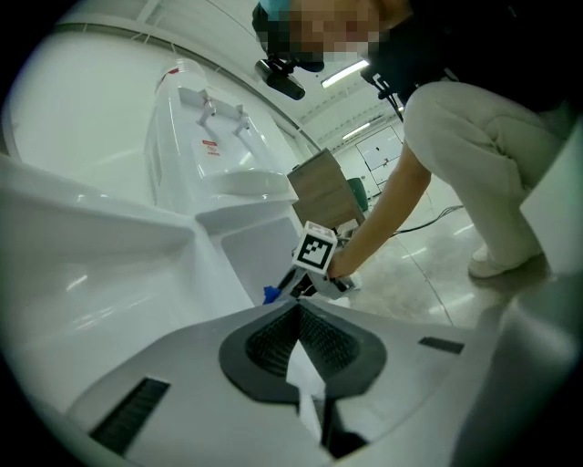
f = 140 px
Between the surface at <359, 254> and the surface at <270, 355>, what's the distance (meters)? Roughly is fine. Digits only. 0.23
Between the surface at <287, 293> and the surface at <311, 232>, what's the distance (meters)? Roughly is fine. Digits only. 0.14
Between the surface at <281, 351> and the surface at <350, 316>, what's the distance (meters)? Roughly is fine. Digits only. 0.06
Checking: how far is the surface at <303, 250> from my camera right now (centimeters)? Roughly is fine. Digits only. 24
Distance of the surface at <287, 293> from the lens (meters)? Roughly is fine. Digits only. 0.27
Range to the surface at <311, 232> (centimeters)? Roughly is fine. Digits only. 24
